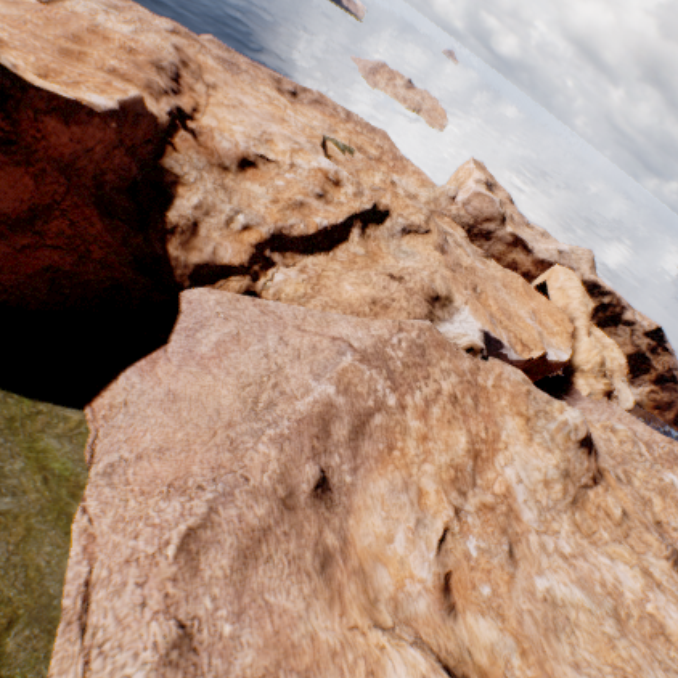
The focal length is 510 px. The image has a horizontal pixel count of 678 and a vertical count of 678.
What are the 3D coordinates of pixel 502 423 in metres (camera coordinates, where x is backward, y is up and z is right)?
(-29.28, -4.81, 9.60)

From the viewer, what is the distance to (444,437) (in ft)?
82.8

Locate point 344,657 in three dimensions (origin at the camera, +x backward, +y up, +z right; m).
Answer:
(-15.30, -8.96, 0.29)

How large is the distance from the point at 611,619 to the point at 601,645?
1.82 m

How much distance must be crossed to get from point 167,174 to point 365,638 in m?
24.8

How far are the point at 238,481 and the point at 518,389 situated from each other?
67.7 ft

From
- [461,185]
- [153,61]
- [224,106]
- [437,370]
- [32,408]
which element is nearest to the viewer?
[32,408]

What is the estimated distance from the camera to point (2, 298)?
799 inches

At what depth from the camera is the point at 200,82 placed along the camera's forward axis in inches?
1563

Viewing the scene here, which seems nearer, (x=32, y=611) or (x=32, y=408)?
(x=32, y=611)

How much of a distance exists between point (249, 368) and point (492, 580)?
13692 mm

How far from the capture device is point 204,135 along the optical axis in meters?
34.8

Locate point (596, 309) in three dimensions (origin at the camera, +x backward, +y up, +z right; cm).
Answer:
(-6633, 417, 3540)

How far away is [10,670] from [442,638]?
12.7m

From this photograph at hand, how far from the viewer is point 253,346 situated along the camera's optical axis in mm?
24718

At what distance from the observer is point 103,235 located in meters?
22.2

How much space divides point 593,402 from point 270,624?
146 feet

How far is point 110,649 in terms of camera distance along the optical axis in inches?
516

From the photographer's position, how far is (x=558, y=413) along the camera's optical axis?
30.3m

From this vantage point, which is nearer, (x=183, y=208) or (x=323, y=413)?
(x=323, y=413)

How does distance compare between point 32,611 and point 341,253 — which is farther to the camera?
point 341,253

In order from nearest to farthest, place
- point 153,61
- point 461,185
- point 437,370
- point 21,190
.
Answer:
1. point 21,190
2. point 437,370
3. point 153,61
4. point 461,185

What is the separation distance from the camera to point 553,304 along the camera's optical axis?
52785 mm
